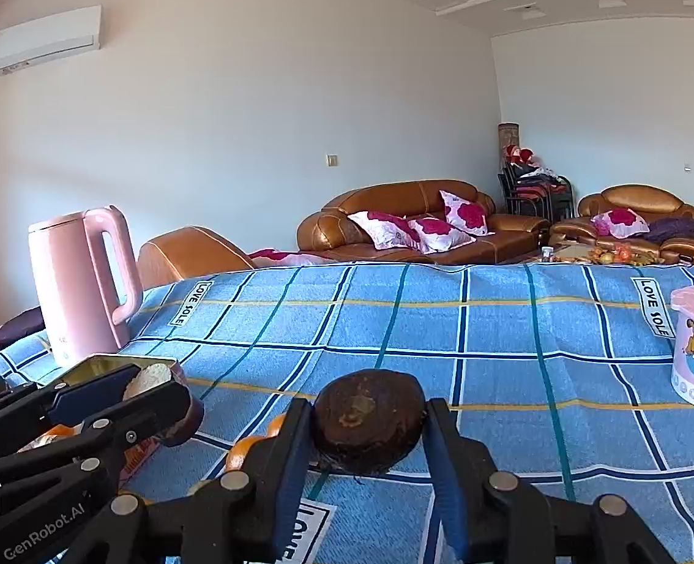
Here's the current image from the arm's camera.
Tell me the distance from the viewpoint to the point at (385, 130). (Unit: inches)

Roughly 123.9 in.

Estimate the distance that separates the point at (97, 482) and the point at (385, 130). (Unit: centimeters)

Looks like 340.2 cm.

